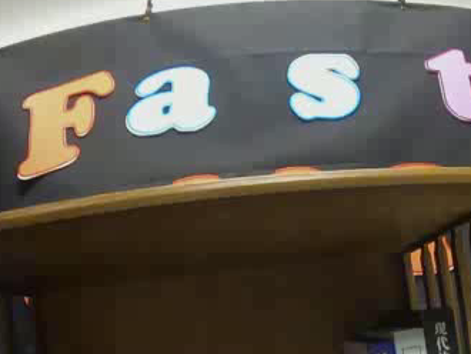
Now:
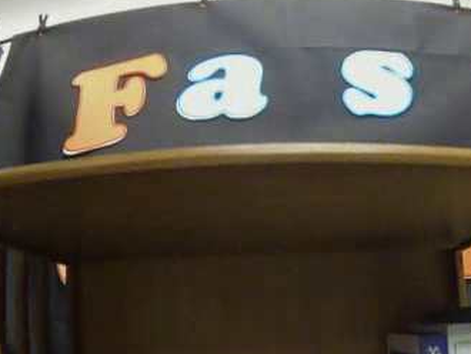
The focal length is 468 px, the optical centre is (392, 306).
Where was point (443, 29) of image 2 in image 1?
[388, 26]
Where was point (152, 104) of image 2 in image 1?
[101, 123]
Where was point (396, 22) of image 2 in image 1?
[340, 22]
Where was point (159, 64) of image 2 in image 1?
[106, 82]
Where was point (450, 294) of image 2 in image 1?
[401, 297]
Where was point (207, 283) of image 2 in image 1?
[164, 303]
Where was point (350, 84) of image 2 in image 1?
[297, 89]
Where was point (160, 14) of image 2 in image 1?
[105, 30]
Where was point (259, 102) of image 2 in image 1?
[207, 113]
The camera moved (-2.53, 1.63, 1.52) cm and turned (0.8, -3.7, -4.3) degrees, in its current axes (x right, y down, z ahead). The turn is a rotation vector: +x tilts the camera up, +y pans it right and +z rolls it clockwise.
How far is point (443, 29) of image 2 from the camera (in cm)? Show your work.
Same point in image 1: (388, 26)
Lens distortion: too large to triangulate
Depth by eye ~ 142.9 cm
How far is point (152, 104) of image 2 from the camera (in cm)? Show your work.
Same point in image 1: (101, 123)
Lens distortion: too large to triangulate
Depth by eye ~ 108.0 cm
